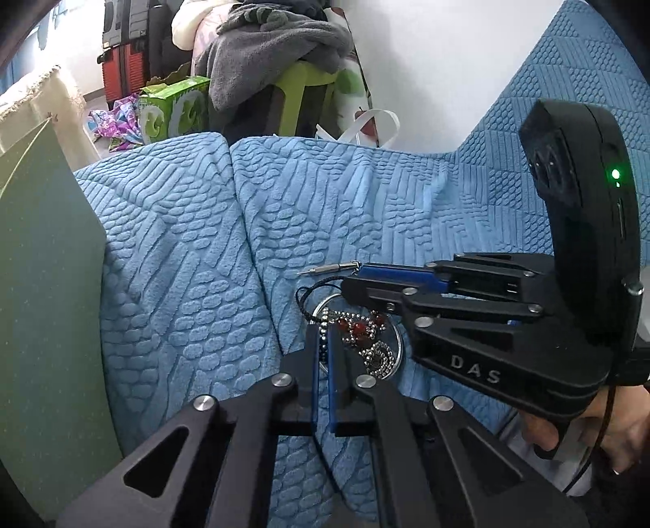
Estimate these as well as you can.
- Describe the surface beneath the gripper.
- It is a light blue quilted cover with a raised, textured pattern.
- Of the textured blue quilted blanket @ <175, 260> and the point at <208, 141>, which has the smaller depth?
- The textured blue quilted blanket @ <175, 260> is the nearer one.
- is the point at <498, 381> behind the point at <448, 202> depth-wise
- No.
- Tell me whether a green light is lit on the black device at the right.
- Yes, a small green light is on.
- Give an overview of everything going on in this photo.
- Black gripper jaws reach over a blue quilted cover where beaded and silvery jewelry lies, while another black device marked DAAS, with a hand beside it, extends in from the right. A green panel-like object stands at the left. Behind the cover are a pile of gray fabric, a green box, a shiny purple item and some luggage.
